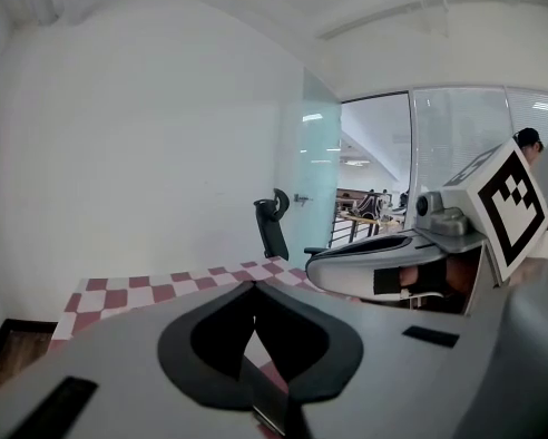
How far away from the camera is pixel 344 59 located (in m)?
1.642

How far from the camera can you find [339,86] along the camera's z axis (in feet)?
6.007

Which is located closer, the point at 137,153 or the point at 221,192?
the point at 137,153

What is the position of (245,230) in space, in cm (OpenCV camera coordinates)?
(-23.2, 9.0, 137.5)

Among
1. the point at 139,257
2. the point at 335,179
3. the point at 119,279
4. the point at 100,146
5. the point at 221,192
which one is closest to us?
the point at 119,279

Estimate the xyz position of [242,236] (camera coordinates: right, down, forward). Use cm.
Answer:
(-25.8, 14.5, 136.5)

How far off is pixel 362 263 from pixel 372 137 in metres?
3.358

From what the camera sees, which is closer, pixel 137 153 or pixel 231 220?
pixel 137 153

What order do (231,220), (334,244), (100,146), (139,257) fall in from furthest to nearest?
(334,244) → (231,220) → (139,257) → (100,146)

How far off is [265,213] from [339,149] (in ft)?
5.579

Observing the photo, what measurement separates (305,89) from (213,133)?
113.7 centimetres

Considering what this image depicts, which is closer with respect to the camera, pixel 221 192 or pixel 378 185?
pixel 221 192

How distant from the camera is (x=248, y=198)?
132.9 cm

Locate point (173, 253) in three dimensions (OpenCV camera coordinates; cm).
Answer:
(-66.2, 24.2, 100.2)

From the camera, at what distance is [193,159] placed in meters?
0.953

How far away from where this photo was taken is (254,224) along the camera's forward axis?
4.674 feet

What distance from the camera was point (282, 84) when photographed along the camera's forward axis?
50.24 inches

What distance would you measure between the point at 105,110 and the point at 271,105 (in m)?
1.229

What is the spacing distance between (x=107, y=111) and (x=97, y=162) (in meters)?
0.285

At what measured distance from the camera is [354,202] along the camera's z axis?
2.839 m

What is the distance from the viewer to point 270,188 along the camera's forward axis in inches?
57.48

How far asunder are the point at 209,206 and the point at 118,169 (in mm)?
624

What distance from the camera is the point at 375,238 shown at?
15.2 centimetres
